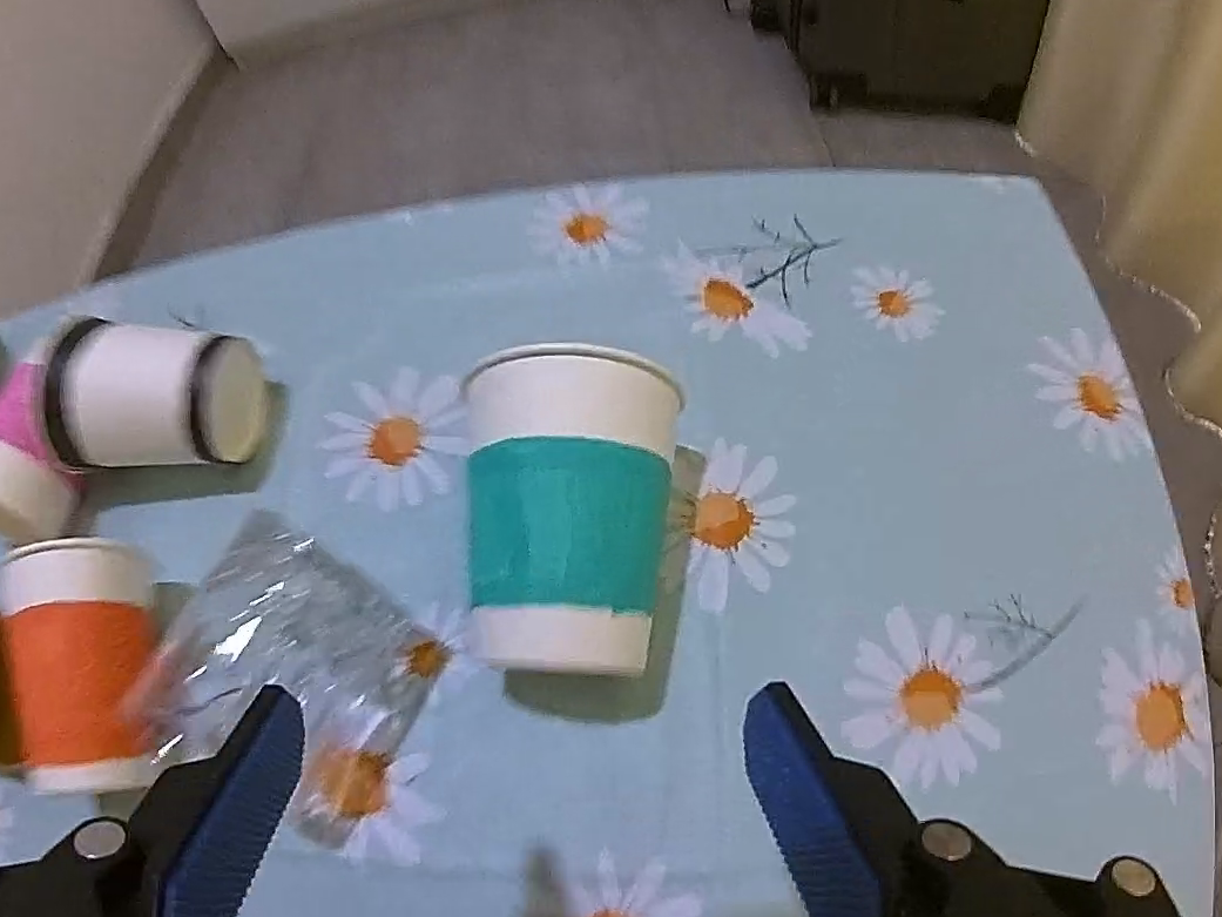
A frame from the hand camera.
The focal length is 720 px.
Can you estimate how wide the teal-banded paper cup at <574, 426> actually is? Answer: In reality, the teal-banded paper cup at <574, 426> is 5.8 cm wide.
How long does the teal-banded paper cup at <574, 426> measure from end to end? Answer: The length of the teal-banded paper cup at <574, 426> is about 9.4 cm.
